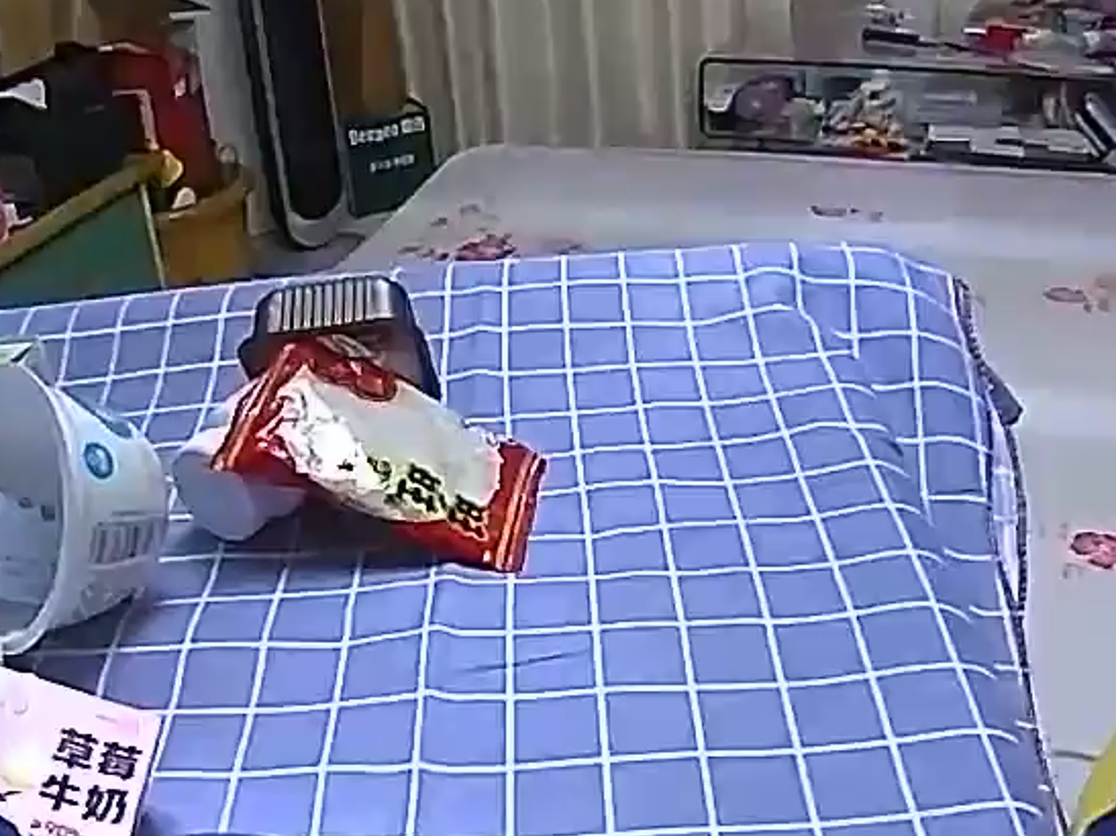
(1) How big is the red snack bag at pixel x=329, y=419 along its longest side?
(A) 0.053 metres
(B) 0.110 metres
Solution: B
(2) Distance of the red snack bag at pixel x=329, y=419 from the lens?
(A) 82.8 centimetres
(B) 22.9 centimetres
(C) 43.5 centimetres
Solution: C
